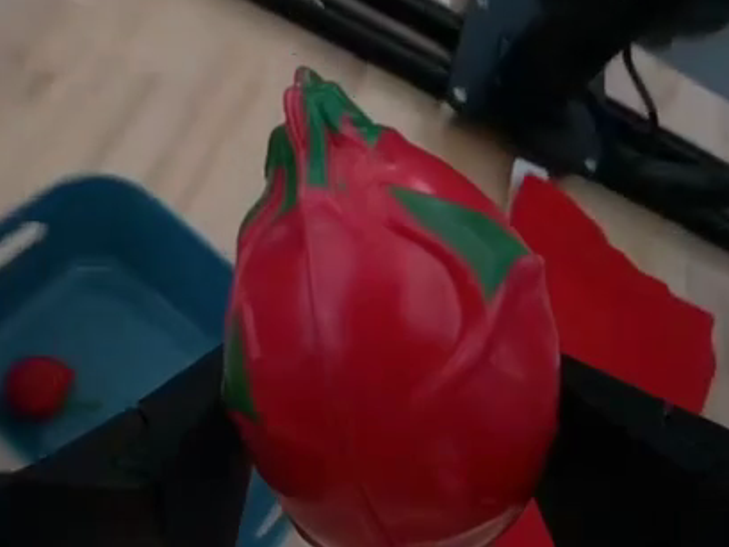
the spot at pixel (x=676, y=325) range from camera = 15.5 inches
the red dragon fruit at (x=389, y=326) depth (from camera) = 2.7 inches
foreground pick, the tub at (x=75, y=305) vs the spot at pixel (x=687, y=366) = The tub at (x=75, y=305)
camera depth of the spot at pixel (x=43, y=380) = 9.1 inches
